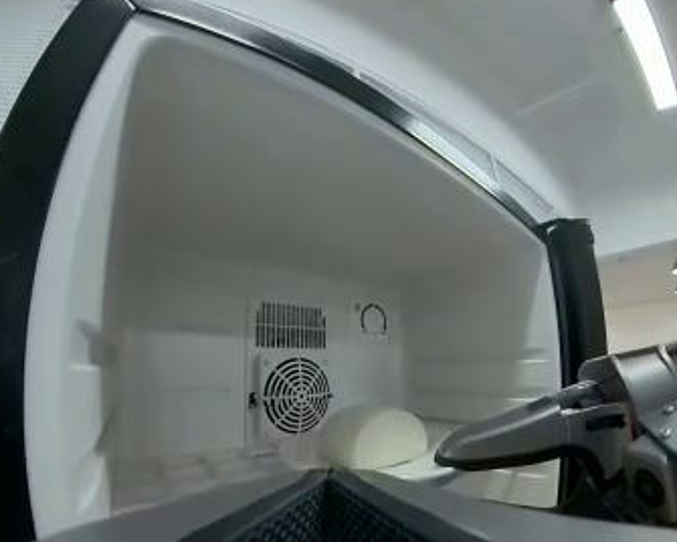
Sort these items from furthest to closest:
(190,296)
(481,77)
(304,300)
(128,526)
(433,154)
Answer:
(481,77)
(304,300)
(190,296)
(433,154)
(128,526)

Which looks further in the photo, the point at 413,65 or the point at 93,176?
the point at 413,65

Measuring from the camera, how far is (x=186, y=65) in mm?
99

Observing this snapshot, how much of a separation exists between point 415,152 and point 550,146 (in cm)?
361.2

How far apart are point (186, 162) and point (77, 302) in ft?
0.33

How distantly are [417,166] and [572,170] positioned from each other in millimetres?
3943

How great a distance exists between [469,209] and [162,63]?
20.1 centimetres

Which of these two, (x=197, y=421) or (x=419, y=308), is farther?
(x=419, y=308)

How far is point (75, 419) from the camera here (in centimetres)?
6.0

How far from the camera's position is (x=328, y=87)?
0.13 m

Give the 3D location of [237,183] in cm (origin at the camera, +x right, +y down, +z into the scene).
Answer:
(-5.7, -5.1, 17.0)

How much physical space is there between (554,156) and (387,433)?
3.73 meters

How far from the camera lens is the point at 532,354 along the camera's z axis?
0.27m

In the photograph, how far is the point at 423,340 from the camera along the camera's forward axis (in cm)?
37.9

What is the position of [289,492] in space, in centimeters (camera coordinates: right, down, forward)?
(-1.5, 6.7, 7.7)

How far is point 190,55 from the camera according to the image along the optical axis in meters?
0.10

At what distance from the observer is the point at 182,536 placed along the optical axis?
5.0cm

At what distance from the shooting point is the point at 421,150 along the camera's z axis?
0.16 metres

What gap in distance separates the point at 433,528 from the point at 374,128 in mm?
159

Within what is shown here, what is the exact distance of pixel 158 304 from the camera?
9.37 inches

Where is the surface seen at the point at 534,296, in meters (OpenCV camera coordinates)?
(0.200, 0.020, 0.282)

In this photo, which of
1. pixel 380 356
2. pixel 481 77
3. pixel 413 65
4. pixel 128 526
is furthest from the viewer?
pixel 481 77

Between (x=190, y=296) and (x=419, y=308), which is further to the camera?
(x=419, y=308)
